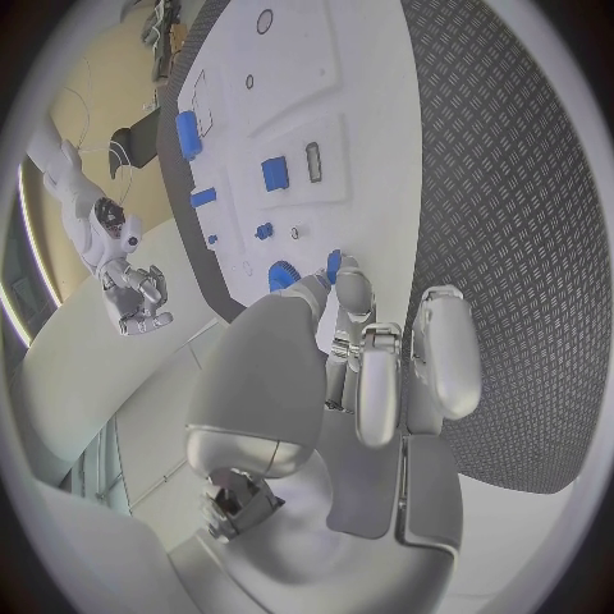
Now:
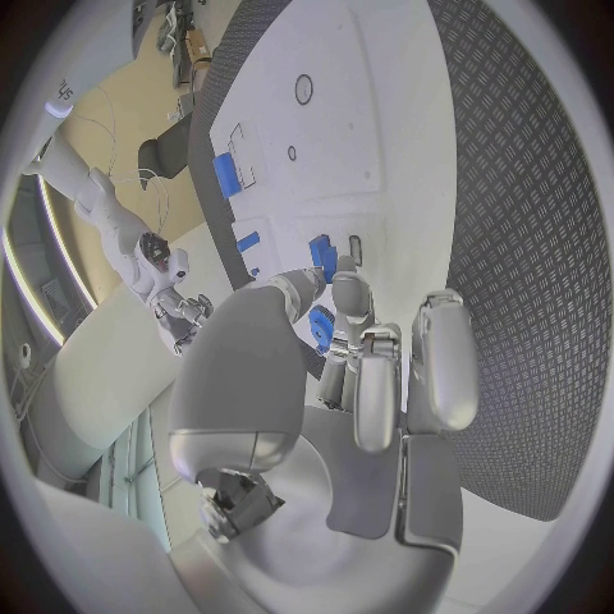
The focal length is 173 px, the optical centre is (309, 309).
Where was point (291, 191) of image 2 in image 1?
[247, 123]
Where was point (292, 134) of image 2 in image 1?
[251, 65]
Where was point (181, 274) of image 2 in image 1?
[132, 241]
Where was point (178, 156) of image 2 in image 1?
[149, 146]
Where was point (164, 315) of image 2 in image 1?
[112, 286]
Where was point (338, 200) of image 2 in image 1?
[294, 115]
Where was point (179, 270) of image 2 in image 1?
[131, 236]
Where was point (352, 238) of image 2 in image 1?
[309, 148]
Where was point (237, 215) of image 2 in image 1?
[197, 180]
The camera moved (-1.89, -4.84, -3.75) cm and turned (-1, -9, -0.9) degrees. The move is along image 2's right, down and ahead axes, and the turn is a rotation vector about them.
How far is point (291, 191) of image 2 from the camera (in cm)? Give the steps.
In image 1: (247, 123)
Lens distortion: too large to triangulate
Depth ≈ 16.9 cm
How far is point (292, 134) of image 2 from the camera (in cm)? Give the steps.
In image 1: (251, 65)
Lens distortion: too large to triangulate
Depth ≈ 13.2 cm
